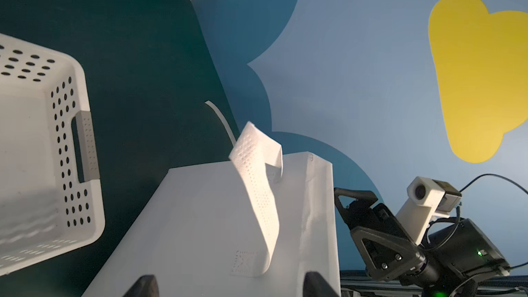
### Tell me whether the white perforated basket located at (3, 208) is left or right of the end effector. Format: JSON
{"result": "left"}

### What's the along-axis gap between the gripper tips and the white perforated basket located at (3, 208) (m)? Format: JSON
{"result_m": 0.135}

